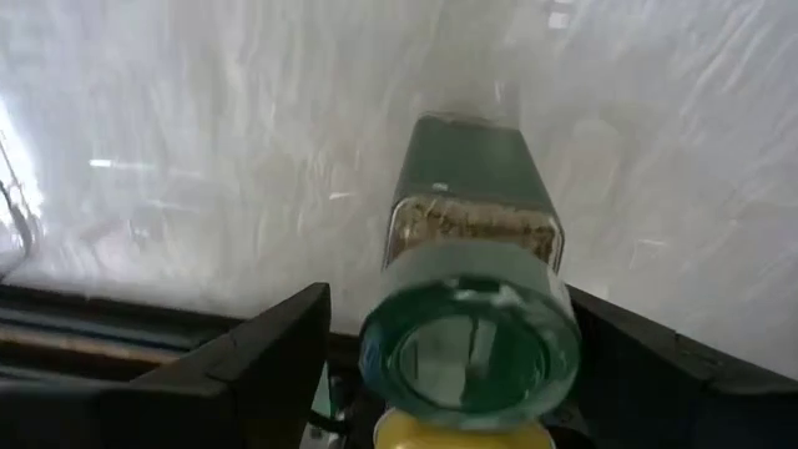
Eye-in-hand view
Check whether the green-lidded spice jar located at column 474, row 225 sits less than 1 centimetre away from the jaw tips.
no
